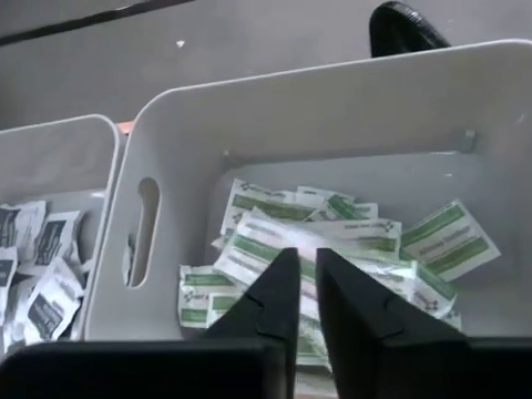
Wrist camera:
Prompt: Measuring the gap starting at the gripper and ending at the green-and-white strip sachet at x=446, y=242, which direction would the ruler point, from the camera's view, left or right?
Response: right

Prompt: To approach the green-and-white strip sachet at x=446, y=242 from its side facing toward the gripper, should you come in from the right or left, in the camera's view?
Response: left

